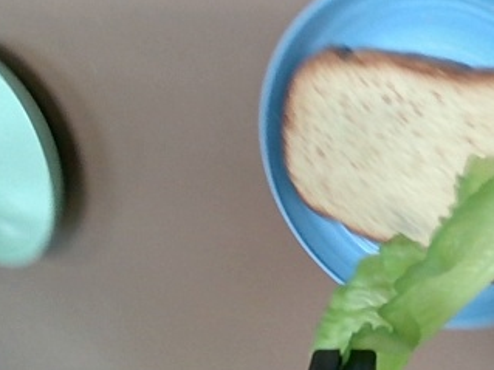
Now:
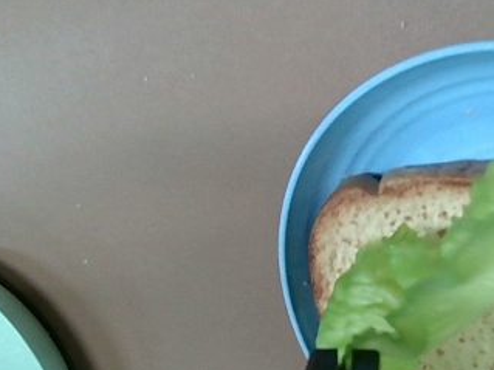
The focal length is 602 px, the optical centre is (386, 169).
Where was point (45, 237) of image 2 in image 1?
[61, 40]
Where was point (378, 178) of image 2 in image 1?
[350, 50]
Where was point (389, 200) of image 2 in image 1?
[355, 67]
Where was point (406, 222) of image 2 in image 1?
[362, 83]
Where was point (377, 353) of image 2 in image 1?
on the gripper
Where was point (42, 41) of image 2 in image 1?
out of view
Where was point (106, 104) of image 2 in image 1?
out of view
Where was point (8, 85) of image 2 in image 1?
out of view
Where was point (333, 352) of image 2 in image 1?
on the gripper
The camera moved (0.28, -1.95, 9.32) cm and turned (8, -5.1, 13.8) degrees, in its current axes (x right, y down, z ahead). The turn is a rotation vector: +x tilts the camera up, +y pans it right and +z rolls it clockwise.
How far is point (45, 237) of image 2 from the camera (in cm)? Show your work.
In image 1: (61, 40)
Lens distortion: small
Corrected for the turn = (61, 40) rotated by (-8, 5.1, -13.8) degrees = (120, 199)
Disparity in x = 120 - 45 = 75 px
Pixels from centre = 120 - 386 = -266 px
Depth = (focal length * move right - pixels from centre * move ahead) / disparity = (602 * 0.28 - (-266) * 9.32) / 75 = (168.56 - (-2479.12)) / 75 = 2647.68 / 75 = 35.3 cm
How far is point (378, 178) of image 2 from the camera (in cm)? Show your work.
In image 1: (350, 50)
Lens distortion: small
Corrected for the turn = (350, 50) rotated by (-8, 5.1, -13.8) degrees = (387, 140)
Disparity in y = 140 - 178 = -38 px
Pixels from centre = 140 - 169 = -29 px
Depth = (focal length * move down - pixels from centre * move ahead) / disparity = (602 * (-1.95) - (-29) * 9.32) / (-38) = (-1173.9 - (-270.28)) / (-38) = -903.62 / (-38) = 23.8 cm
